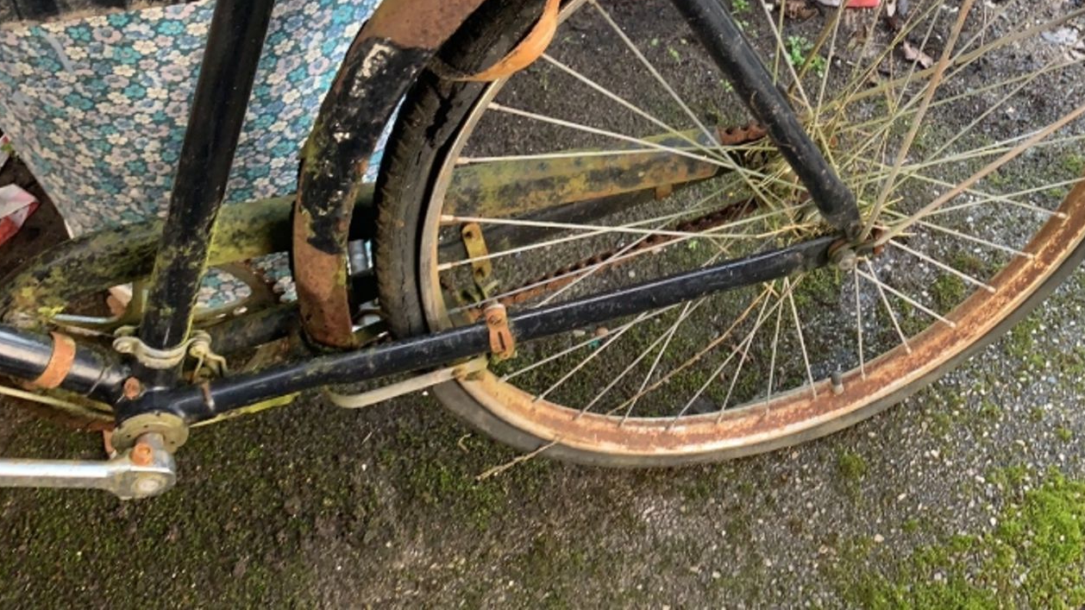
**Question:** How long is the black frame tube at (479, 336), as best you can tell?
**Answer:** approximately 43.2 cm

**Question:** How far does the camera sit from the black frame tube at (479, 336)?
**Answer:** approximately 76.9 cm

